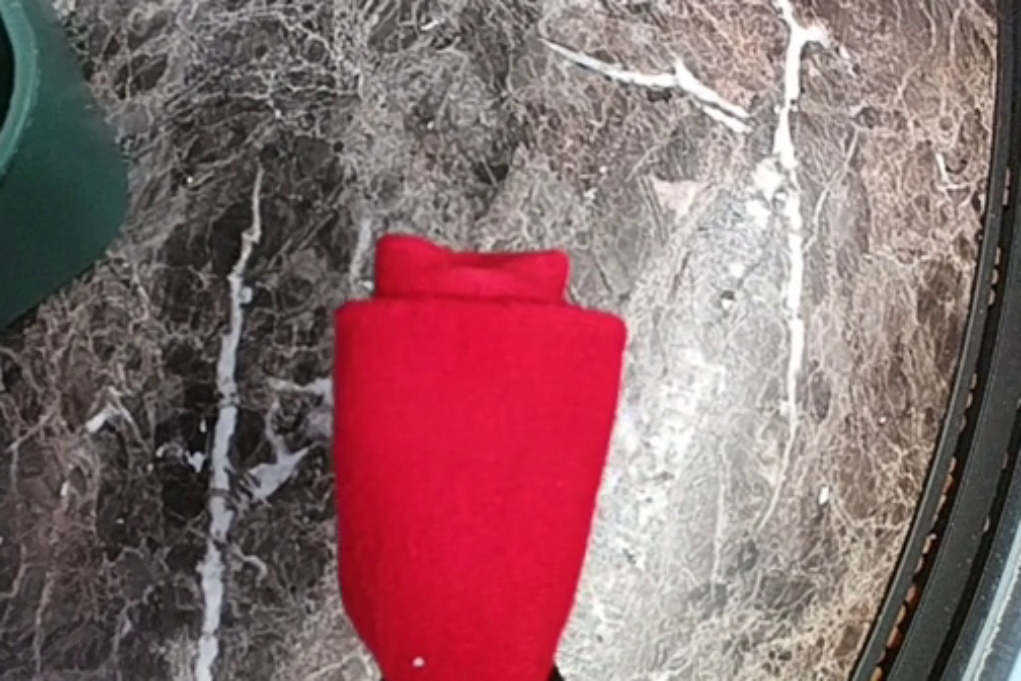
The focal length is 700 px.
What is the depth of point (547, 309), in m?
0.078
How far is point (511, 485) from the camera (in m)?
0.074
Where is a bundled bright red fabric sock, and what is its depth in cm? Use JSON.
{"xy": [479, 382], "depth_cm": 7.5}
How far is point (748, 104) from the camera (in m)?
0.210
